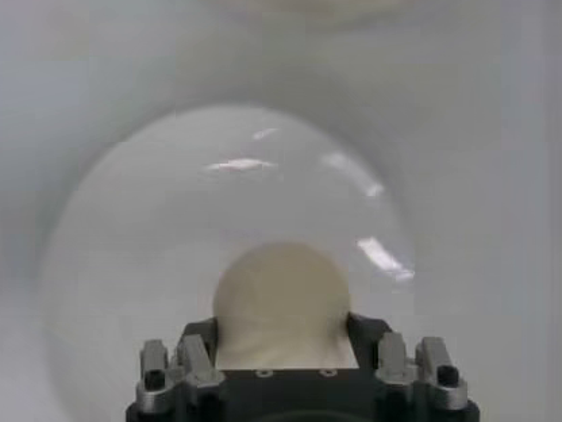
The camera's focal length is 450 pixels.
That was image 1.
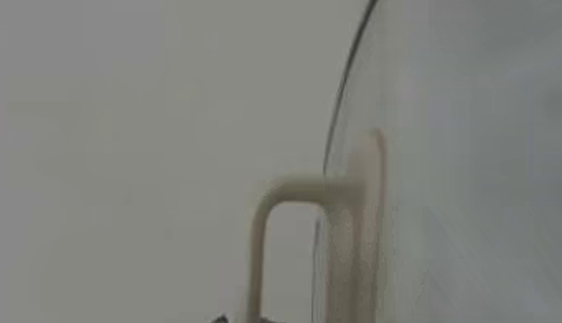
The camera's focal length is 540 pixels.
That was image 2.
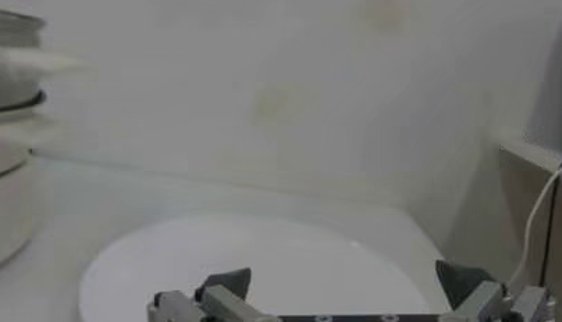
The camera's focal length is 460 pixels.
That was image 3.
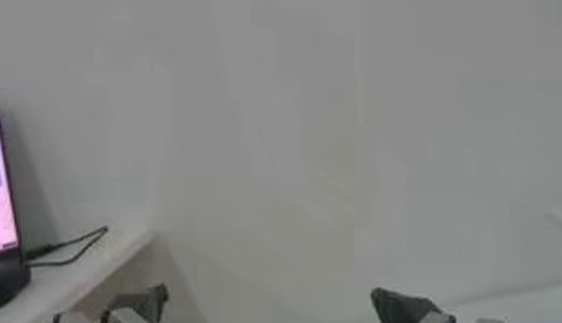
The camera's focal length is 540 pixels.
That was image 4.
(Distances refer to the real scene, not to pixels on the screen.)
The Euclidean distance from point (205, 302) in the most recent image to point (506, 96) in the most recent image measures 49 cm.
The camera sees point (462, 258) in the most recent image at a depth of 71 cm.
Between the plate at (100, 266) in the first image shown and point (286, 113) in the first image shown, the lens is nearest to the plate at (100, 266) in the first image shown.
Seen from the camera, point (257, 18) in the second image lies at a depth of 55 cm.
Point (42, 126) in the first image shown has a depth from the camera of 34 cm.
